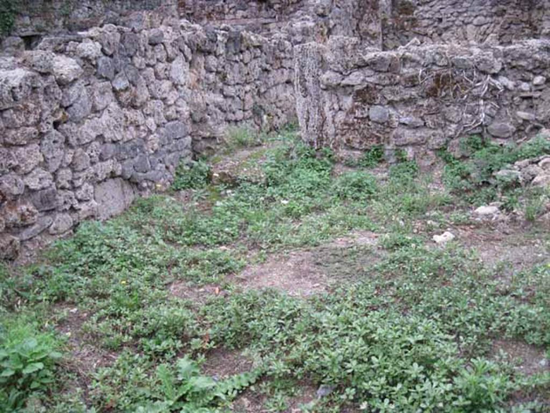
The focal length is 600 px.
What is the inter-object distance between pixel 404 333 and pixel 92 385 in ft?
5.60

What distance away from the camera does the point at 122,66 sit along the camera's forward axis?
5.65m

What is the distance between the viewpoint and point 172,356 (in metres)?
3.42

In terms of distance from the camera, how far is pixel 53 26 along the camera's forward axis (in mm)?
12383

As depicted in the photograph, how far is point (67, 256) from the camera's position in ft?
14.9

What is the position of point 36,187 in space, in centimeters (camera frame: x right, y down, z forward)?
(-186, -14, 465)

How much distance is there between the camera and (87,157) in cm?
518

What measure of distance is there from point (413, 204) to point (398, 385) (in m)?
2.71

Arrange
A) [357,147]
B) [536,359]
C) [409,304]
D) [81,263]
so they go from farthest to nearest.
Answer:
[357,147] > [81,263] > [409,304] > [536,359]

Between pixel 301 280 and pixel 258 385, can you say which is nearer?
pixel 258 385

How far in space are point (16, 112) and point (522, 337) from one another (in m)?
3.75

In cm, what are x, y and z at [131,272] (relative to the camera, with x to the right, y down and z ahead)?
(-104, 48, 432)

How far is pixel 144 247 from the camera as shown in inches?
185

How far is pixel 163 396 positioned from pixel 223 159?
4150mm

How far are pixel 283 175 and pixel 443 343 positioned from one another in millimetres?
3429

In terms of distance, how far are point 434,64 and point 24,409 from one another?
17.1ft

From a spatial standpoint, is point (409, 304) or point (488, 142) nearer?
point (409, 304)

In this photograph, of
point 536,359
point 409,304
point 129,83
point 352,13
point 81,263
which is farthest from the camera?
point 352,13

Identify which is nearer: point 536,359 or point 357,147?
point 536,359

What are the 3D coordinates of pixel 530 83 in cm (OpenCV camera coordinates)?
(268, -129, 625)

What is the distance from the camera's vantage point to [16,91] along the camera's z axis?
14.5 ft

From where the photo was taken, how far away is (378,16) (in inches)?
520

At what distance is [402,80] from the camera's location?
21.3 feet
